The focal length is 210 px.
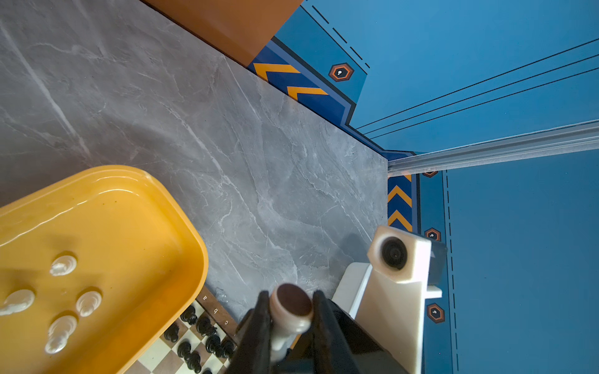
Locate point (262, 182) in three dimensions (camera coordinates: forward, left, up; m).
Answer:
(0.391, 0.055, 0.001)

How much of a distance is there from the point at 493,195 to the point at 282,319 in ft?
2.354

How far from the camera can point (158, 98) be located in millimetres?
295

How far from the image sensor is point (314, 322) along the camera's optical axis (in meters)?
0.075

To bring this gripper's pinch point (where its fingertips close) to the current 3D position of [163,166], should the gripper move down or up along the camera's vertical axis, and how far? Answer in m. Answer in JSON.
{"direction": "up", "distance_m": 0.072}

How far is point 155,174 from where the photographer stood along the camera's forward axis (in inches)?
11.15

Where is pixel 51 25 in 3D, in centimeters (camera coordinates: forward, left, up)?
(23.5, 27.0, 16.6)

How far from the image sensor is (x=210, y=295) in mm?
299

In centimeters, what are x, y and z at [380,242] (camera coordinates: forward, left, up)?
(16.1, -6.8, -4.2)

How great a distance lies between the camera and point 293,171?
44.2cm

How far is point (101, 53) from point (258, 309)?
13.70 inches

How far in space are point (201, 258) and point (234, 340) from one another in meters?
0.148

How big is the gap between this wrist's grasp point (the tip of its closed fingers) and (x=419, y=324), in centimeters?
10.0

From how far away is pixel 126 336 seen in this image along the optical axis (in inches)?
8.86

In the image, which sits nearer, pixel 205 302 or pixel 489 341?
pixel 205 302

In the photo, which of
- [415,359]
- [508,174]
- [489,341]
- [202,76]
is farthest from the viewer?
[508,174]

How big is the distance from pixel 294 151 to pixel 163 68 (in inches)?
10.09

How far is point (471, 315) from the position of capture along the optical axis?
0.532 m

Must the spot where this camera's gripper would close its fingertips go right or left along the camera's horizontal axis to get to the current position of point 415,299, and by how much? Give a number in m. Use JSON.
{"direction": "right", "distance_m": 0.082}

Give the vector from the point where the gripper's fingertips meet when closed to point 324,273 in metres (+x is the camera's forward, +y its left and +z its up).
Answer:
(0.376, -0.073, -0.138)

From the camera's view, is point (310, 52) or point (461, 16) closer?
point (461, 16)

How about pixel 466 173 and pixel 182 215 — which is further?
pixel 466 173

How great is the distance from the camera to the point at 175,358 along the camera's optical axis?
0.263 m

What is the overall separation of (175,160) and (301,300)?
0.285 meters

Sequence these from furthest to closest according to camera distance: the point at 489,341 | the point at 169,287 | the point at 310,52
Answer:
the point at 489,341
the point at 310,52
the point at 169,287

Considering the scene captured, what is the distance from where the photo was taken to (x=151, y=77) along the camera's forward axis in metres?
0.292

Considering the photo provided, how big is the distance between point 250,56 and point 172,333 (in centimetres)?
41.9
